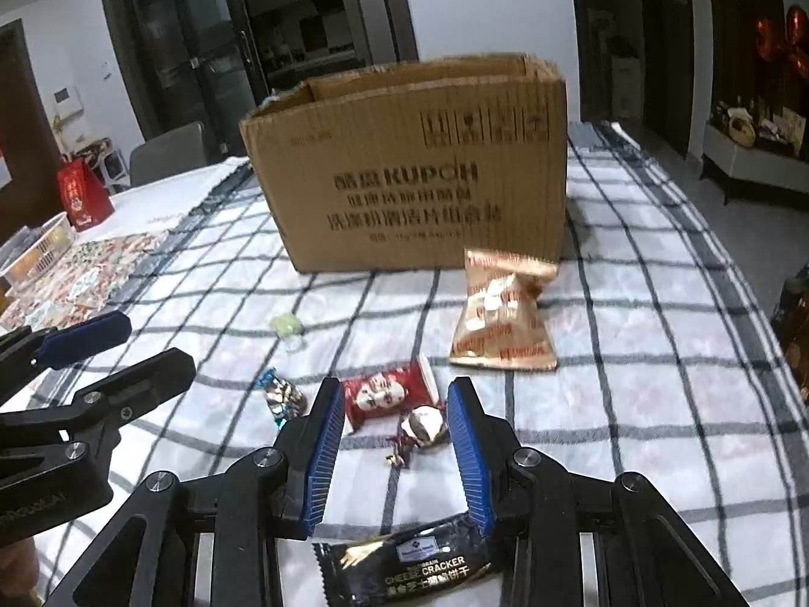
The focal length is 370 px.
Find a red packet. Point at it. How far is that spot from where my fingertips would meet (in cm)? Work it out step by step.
Where the fingertips would meet: pixel (398, 390), depth ≈ 12.9 cm
Red packet: pixel (385, 393), depth ≈ 19.9 cm
Ahead = object depth - fingertip depth = 19.9 - 12.9 = 7.0 cm
Right of the fingertips ≈ -0.7 cm
Down from the fingertips ≈ 2.2 cm
Straight-line distance = √(ahead² + right² + down²) = √(7.0² + (-0.7)² + 2.2²) = 7.4 cm
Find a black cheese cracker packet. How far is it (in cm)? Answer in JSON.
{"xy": [375, 572], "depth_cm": 12.9}
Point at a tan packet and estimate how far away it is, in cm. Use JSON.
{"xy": [502, 333], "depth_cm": 21.4}
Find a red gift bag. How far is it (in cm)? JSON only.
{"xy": [84, 198], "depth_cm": 66.3}
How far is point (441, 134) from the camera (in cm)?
21.9
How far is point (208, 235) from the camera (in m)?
0.450
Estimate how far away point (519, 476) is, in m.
0.072
